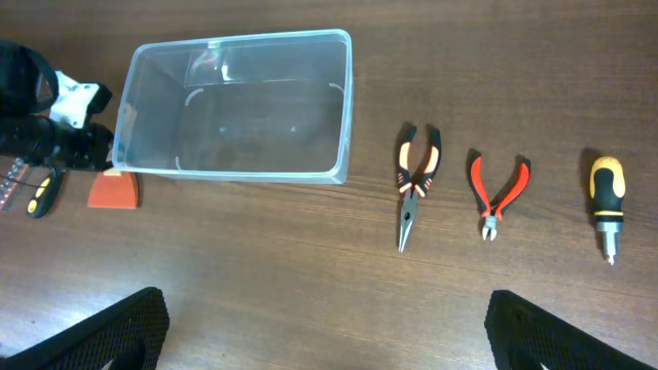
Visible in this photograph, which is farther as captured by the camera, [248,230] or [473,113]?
[248,230]

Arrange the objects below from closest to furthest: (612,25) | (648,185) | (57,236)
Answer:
(648,185) < (612,25) < (57,236)

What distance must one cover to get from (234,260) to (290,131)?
0.679 ft

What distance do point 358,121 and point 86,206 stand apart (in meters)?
0.48

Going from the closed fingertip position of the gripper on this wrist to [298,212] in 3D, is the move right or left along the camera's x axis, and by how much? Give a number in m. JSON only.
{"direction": "left", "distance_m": 0.039}

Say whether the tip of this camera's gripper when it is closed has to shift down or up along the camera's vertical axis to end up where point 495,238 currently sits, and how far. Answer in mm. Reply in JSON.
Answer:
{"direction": "down", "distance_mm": 33}

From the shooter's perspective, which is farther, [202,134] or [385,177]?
[202,134]

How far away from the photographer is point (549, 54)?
1.450 ft

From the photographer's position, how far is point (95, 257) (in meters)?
0.54

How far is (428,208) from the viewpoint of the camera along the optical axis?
436 mm

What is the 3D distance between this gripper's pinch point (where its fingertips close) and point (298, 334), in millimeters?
383

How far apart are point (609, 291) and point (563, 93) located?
0.806ft

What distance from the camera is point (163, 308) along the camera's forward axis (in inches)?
3.68

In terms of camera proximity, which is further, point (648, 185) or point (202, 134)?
point (202, 134)

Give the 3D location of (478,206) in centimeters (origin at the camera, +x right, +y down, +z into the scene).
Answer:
(19.4, 2.8, 42.2)

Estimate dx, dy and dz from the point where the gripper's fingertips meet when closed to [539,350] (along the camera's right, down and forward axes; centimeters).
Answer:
(4.7, 0.2, -2.2)

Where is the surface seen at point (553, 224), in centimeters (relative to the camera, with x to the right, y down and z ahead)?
(27.5, 4.9, 39.9)

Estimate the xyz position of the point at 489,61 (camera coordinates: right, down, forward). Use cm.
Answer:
(22.7, -17.0, 45.8)

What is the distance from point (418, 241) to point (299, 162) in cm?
19.8

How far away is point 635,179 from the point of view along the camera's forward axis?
0.39m

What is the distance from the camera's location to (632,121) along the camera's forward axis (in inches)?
15.87

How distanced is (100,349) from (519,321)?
9.4 cm

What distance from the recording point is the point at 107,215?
54.9cm

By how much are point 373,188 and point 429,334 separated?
0.639 feet

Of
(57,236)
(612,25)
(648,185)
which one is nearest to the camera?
(648,185)

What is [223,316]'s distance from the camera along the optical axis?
1.536ft

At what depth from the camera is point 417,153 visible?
1.490 ft
